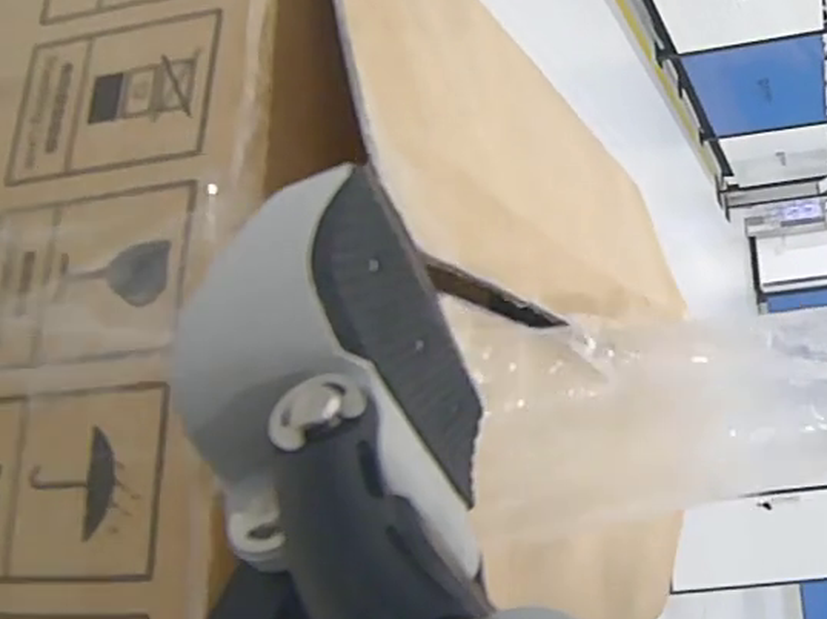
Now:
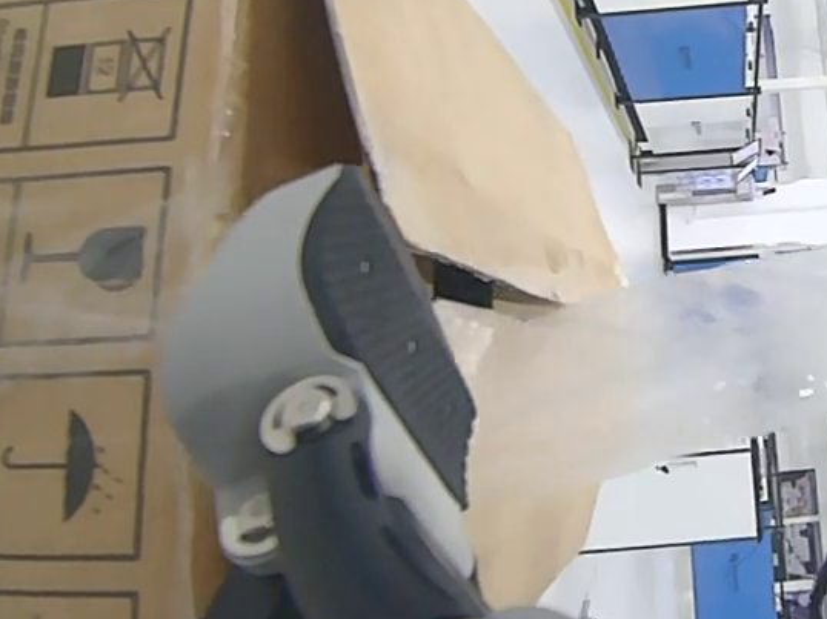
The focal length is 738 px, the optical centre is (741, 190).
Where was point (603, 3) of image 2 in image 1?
[682, 44]
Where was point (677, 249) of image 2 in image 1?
[769, 281]
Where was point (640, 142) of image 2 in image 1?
[726, 176]
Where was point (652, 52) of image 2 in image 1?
[733, 88]
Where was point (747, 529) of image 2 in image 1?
out of view
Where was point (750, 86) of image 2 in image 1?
out of view
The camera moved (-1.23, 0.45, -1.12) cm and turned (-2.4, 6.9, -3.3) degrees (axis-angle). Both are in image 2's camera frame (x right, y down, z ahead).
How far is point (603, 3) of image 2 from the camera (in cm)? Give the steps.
In image 1: (682, 44)
Lens distortion: small
With the camera's turn undone = (682, 44) rotated by (2.4, -6.9, 3.3) degrees = (600, 3)
Parallax in x = 600 − 603 = -3 px, too small to triangulate
Depth by eye ≈ 410.7 cm
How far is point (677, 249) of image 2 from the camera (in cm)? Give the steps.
In image 1: (769, 281)
Lens distortion: small
With the camera's turn undone = (769, 281) rotated by (2.4, -6.9, 3.3) degrees = (676, 249)
Parallax in x = 676 − 677 = -1 px, too small to triangulate
Depth by eye ≈ 680.0 cm
